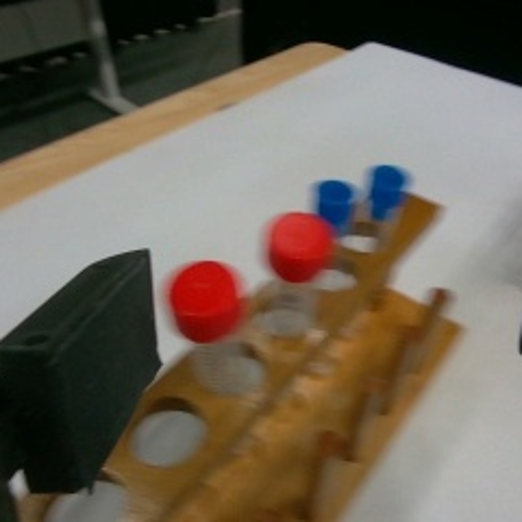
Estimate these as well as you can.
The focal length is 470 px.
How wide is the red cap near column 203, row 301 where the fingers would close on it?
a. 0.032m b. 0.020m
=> b.
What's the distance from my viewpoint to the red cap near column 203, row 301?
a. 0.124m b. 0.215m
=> a.
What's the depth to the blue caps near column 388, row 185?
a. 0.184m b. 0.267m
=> a.
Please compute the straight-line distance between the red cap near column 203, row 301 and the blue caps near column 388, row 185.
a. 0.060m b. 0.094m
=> b.
